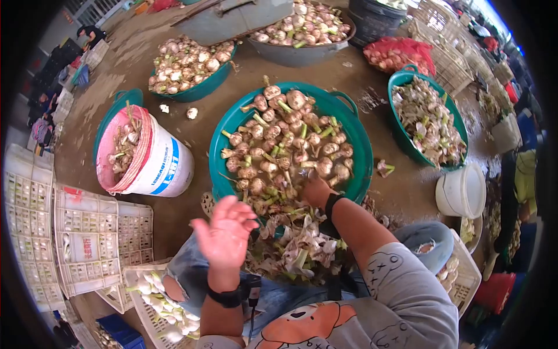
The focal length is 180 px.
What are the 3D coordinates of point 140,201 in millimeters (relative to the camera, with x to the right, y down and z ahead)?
(-730, 131, 749)

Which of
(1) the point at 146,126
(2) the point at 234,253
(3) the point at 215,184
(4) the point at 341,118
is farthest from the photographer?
(4) the point at 341,118

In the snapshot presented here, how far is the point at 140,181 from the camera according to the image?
456mm

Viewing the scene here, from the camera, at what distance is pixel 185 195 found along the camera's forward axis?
78.6cm

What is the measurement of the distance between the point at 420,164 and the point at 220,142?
0.953 m

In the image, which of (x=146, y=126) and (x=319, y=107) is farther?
(x=319, y=107)

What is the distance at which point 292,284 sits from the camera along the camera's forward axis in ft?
1.721

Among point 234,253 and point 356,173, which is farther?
point 356,173

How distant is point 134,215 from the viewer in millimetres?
617

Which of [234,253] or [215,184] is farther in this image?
[215,184]

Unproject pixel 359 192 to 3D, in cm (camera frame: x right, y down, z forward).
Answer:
(27.1, 5.3, 53.6)

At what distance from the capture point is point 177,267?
313 mm

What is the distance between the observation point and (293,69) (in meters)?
0.950

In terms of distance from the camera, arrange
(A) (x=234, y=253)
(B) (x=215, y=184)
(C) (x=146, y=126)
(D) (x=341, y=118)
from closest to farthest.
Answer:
(A) (x=234, y=253)
(C) (x=146, y=126)
(B) (x=215, y=184)
(D) (x=341, y=118)

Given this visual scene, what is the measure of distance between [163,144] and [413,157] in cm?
110.0

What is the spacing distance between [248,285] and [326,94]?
65.2cm

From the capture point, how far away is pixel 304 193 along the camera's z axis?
0.577 meters

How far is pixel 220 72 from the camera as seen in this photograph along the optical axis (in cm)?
71.1

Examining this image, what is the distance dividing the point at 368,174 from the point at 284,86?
44.0cm

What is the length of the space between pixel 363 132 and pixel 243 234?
0.517 metres

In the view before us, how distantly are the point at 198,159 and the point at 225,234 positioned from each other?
600 millimetres

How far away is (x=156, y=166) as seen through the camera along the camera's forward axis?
0.495 meters

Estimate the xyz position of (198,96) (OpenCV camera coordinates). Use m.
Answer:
(-0.418, -0.433, 0.833)
